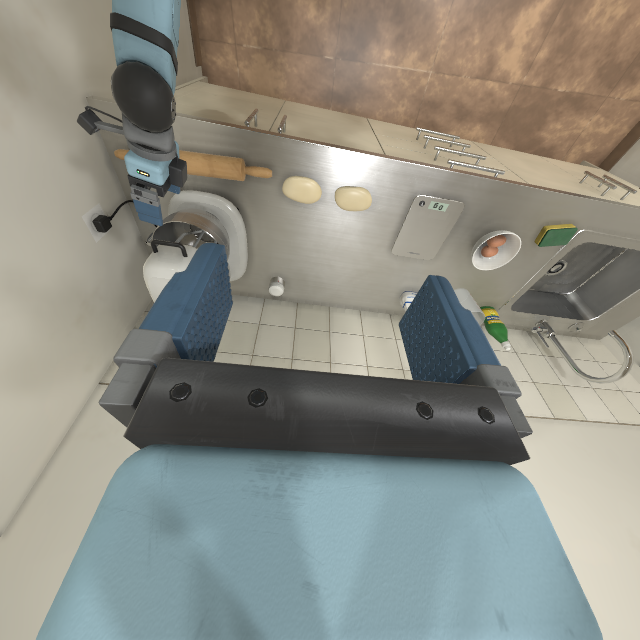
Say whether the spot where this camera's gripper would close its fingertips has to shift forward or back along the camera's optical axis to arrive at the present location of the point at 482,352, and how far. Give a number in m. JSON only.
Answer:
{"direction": "back", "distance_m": 0.038}

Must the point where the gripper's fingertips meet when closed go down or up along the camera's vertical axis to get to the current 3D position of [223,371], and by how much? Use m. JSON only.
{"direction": "down", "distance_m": 0.029}

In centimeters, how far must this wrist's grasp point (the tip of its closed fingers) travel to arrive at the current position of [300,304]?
101.7

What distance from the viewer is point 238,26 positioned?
1.129 metres

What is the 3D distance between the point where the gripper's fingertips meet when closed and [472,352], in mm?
71

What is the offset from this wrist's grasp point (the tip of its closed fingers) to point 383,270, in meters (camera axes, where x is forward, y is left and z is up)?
(0.882, -0.252, 0.183)

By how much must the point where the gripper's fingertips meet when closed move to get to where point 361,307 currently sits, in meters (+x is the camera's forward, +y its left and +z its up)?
(1.043, -0.190, 0.043)

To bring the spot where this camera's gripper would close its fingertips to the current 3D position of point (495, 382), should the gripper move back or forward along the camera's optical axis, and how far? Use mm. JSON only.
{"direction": "back", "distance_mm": 47}

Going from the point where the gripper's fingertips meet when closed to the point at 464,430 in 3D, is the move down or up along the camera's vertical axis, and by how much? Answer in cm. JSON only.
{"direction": "down", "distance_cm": 4.4}

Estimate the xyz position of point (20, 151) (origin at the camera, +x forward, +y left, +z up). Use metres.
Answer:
(0.499, 0.591, 0.333)

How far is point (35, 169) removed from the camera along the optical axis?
531mm

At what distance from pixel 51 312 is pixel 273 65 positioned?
4.664 ft

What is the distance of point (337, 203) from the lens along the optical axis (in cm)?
79.2

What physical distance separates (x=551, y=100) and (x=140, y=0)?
188.6cm

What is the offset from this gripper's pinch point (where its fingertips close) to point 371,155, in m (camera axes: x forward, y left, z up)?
(0.581, -0.142, 0.447)

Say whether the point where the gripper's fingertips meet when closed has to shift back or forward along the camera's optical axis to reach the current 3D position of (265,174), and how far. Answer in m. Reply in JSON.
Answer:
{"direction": "forward", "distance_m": 0.582}

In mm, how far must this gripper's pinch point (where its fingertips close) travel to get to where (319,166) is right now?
740

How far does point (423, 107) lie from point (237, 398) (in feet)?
5.910

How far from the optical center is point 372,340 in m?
1.075

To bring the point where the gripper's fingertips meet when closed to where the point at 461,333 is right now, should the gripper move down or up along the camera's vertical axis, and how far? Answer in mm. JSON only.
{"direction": "down", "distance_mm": 21}
